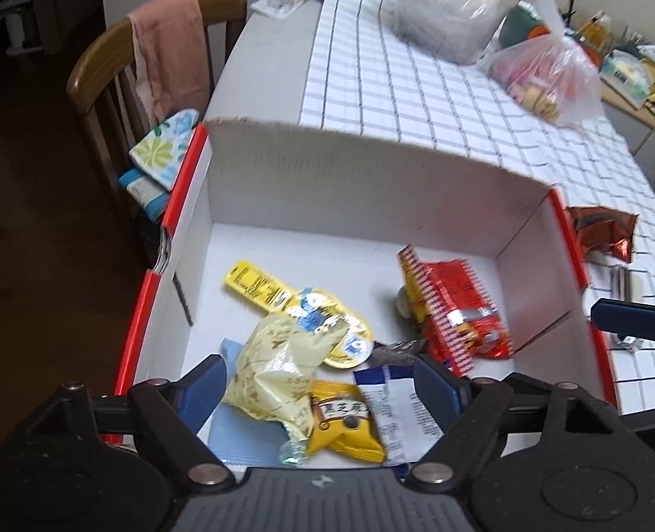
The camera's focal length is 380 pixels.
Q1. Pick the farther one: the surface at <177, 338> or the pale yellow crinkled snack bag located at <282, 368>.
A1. It's the surface at <177, 338>.

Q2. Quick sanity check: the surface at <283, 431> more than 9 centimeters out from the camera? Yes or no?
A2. Yes.

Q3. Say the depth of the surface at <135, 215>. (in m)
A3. It's about 0.675 meters away.

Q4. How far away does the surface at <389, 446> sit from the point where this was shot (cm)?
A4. Depth: 22.4 centimeters.

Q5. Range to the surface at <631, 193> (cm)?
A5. Close to 50.9 centimeters.

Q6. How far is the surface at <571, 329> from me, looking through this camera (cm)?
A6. Roughly 23.0 centimeters from the viewpoint.

